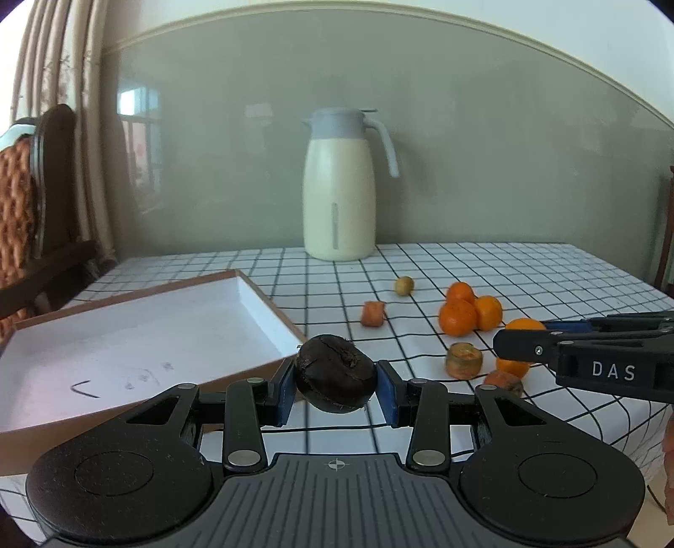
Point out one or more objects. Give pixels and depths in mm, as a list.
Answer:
- dark fruit (335, 372): 127 mm
- box (139, 333): 317 mm

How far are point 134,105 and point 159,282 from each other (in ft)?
1.442

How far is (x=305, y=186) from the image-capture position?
528 mm

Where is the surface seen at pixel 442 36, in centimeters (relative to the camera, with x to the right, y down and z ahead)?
(23.7, -57.9, 50.8)

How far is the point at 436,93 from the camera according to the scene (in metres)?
0.564

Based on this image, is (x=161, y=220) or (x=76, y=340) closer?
(x=76, y=340)

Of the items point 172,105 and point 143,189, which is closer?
point 172,105

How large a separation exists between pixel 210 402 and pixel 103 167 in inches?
30.14

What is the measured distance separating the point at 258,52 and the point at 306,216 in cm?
38.7

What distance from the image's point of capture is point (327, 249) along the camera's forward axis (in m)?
0.538

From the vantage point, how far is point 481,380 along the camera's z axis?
0.253m

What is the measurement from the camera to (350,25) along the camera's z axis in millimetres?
494

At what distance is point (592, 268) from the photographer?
0.509 m

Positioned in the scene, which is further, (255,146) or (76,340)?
(255,146)

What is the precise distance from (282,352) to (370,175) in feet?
1.188

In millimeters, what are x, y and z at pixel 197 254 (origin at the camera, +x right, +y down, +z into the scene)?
(-296, -79, 617)

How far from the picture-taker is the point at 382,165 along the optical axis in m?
0.617

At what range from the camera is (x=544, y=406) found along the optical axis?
0.209 m
